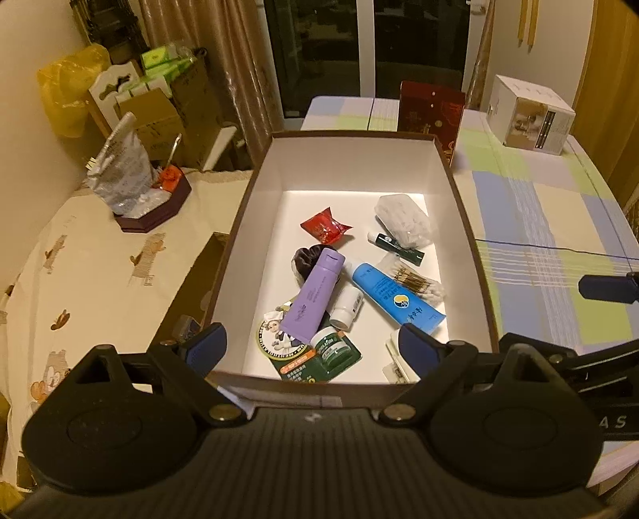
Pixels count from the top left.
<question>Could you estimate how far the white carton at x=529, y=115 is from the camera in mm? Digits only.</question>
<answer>471</answer>
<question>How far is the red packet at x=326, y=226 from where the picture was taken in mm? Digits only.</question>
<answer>406</answer>
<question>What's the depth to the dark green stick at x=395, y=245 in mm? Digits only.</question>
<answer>394</answer>
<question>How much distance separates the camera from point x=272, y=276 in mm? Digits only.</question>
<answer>391</answer>
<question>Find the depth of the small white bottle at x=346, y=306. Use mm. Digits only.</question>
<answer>332</answer>
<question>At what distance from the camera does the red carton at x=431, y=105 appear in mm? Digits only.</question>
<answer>396</answer>
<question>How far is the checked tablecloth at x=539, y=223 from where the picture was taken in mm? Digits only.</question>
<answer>412</answer>
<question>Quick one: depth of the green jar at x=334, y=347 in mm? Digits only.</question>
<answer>298</answer>
